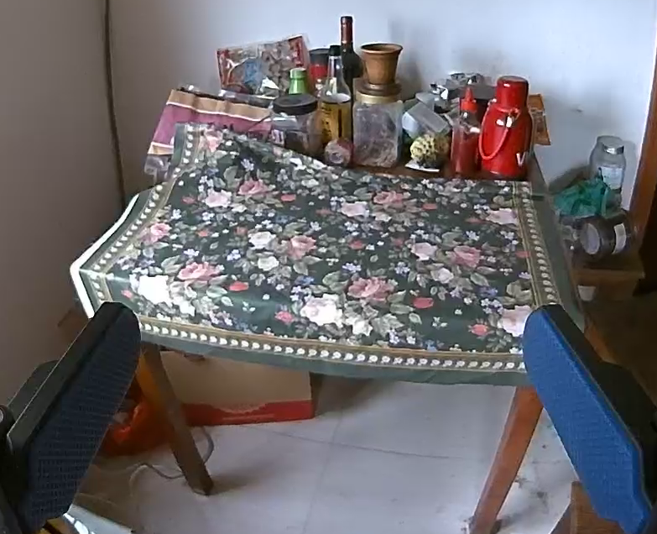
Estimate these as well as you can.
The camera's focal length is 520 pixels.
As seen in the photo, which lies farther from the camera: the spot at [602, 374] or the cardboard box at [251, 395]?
the cardboard box at [251, 395]
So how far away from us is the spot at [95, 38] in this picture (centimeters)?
126.7 centimeters
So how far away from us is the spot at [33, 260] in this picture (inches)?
47.0 inches
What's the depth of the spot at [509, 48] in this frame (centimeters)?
112.2 centimeters
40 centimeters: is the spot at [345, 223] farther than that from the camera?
yes
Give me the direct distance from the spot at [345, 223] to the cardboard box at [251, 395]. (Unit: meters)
0.654 meters
